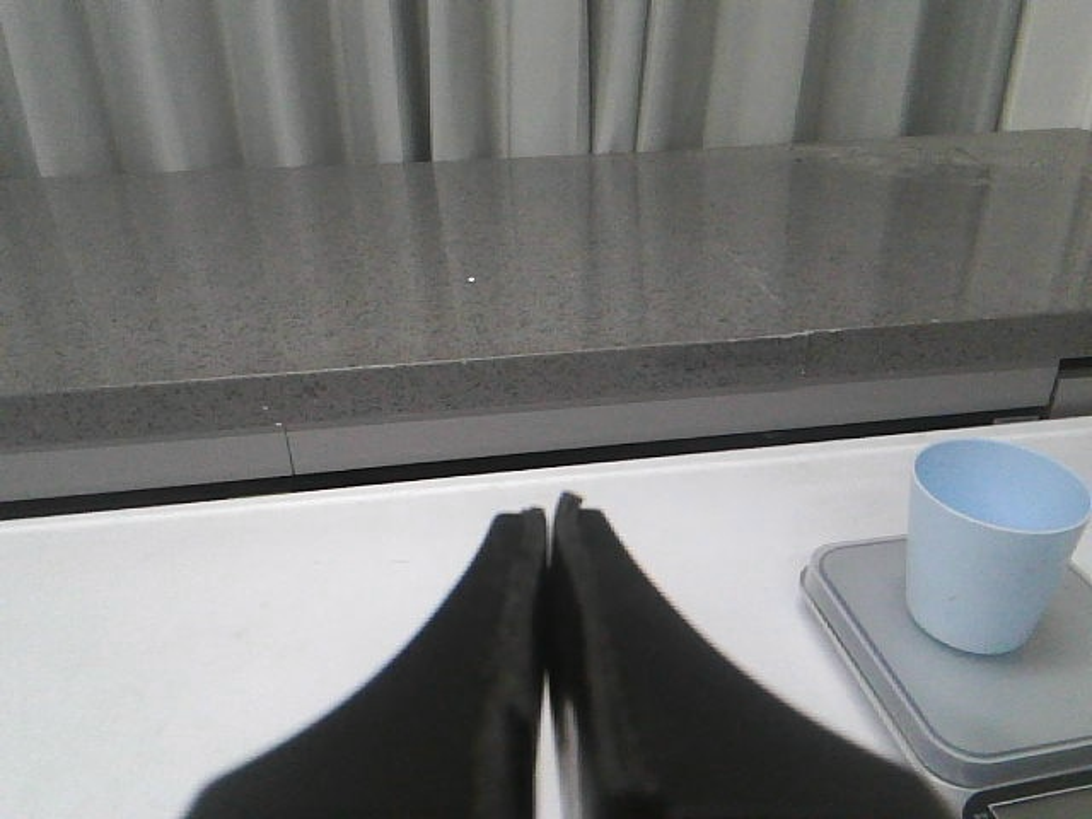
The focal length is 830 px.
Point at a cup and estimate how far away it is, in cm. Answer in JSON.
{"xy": [1007, 536], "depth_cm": 35.1}
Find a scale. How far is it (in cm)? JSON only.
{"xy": [995, 729], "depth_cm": 36.4}
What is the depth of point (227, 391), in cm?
54.6
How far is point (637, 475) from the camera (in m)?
0.603
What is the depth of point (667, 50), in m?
1.081
